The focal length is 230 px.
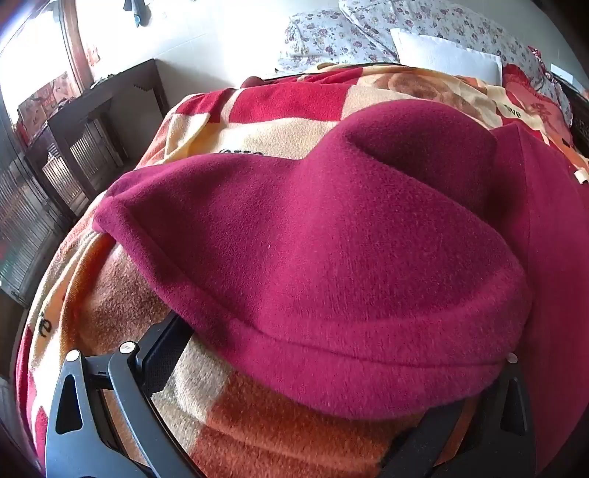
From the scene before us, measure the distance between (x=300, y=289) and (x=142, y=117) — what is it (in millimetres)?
1864

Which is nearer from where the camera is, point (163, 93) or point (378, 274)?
point (378, 274)

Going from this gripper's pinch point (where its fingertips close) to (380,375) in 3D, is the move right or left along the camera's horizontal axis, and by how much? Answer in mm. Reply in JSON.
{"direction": "right", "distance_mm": 25}

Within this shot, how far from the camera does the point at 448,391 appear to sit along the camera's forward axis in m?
0.043

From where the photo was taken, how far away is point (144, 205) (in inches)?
4.35

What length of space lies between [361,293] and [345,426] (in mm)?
60

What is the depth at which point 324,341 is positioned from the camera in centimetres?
6.6

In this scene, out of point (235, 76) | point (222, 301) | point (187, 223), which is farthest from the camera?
point (235, 76)

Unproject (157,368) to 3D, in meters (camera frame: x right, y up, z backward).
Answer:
(-0.050, -0.048, -0.064)

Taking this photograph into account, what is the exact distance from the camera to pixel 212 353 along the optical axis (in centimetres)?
9.1

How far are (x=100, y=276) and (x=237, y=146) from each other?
14.9cm

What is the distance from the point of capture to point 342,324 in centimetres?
6.5

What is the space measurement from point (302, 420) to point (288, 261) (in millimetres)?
68

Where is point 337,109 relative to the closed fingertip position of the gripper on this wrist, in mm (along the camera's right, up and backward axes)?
(38, 145, -35)

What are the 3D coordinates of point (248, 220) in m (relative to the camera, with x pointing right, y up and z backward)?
(-0.022, 0.011, -0.112)

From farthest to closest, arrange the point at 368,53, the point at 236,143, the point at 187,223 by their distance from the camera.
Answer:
1. the point at 368,53
2. the point at 236,143
3. the point at 187,223

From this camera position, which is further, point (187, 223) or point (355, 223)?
point (187, 223)

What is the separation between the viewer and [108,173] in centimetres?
153.0

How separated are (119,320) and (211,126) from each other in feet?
0.674

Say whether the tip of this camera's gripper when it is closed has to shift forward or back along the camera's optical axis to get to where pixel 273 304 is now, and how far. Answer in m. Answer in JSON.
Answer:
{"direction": "back", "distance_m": 0.047}

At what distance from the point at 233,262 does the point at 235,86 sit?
1352 millimetres

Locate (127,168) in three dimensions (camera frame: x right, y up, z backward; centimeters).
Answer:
(-152.6, 67.4, -162.8)

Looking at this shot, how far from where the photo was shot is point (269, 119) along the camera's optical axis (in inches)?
7.46

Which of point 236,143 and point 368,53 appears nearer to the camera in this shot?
point 236,143

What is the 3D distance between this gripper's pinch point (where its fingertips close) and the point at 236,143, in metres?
0.140

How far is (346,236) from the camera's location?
67mm

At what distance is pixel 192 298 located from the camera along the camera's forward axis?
0.091 metres
